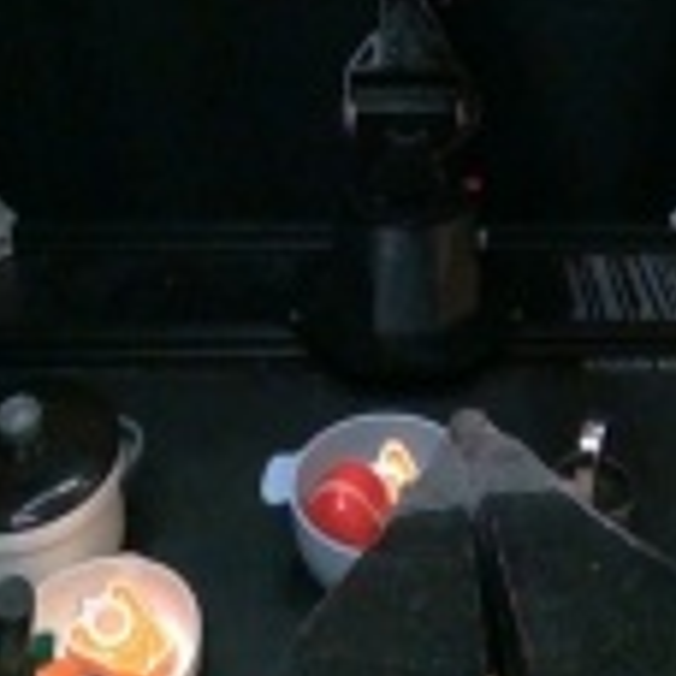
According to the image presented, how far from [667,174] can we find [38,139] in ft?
2.234

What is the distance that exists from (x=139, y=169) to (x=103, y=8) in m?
0.132

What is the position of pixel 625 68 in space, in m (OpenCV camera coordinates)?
(0.299, -0.210, 0.932)

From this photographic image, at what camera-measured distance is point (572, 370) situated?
0.775 meters

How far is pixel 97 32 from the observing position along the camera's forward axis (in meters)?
0.993

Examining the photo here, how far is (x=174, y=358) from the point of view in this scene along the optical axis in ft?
2.703

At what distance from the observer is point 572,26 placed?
926 mm

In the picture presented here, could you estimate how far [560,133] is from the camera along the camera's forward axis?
3.163ft

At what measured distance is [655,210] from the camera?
3.208 feet

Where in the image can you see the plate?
(121, 643)

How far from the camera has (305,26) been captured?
96.7 centimetres

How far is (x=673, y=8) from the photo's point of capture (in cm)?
90.7

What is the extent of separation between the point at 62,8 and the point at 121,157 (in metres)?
0.129

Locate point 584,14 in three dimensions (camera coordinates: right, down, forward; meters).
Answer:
(0.252, -0.248, 0.921)
